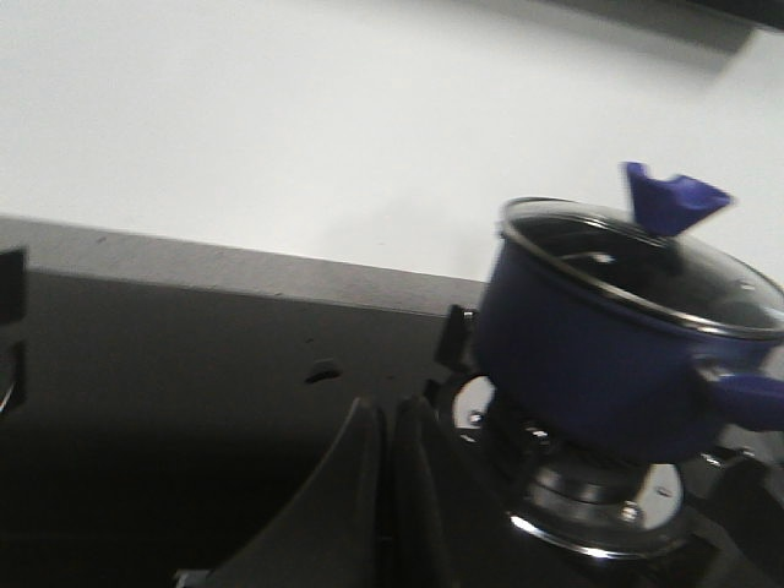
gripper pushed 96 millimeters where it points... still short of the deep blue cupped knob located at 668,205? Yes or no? yes
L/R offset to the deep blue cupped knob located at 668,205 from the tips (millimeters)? right 146 millimeters
